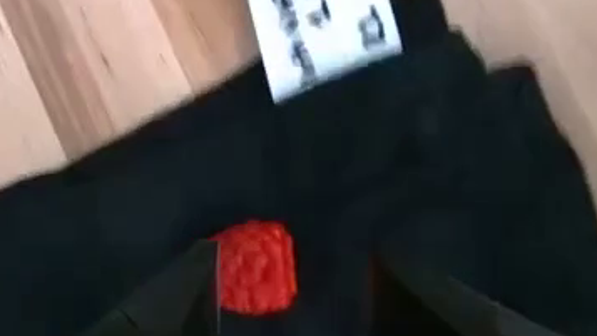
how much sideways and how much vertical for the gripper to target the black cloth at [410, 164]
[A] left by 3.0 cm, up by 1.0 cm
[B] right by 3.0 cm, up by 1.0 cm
[B]
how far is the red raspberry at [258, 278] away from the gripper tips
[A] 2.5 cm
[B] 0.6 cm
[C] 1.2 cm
[A]
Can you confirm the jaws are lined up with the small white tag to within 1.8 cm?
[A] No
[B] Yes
[A]
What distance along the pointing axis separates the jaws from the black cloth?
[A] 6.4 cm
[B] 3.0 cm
[B]
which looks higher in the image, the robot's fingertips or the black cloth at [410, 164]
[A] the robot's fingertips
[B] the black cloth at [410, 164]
[B]
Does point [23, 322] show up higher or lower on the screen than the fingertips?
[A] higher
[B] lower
[B]
